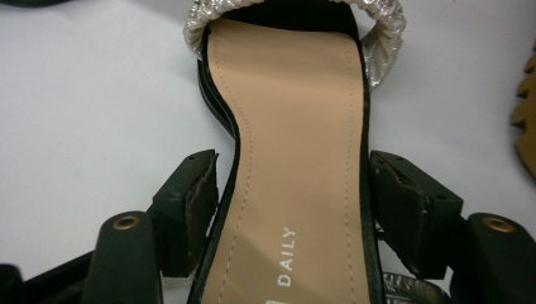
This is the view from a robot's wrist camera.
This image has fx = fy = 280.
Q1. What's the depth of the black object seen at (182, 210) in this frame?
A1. I'd say 7.9 cm.

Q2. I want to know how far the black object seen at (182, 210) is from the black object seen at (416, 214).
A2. It comes to 6.9 cm.

